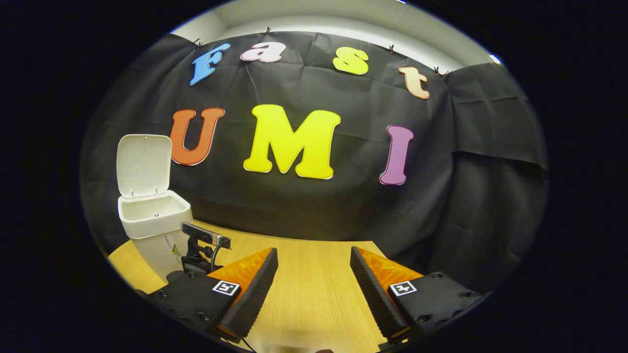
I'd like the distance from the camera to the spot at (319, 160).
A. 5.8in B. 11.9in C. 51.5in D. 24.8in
D. 24.8in

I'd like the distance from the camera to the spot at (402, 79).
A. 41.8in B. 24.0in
B. 24.0in

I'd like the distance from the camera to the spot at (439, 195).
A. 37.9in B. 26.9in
B. 26.9in

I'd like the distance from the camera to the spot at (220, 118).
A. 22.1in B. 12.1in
A. 22.1in

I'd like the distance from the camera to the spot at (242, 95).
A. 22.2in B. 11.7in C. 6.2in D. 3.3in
A. 22.2in

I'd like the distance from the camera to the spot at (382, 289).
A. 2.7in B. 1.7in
A. 2.7in

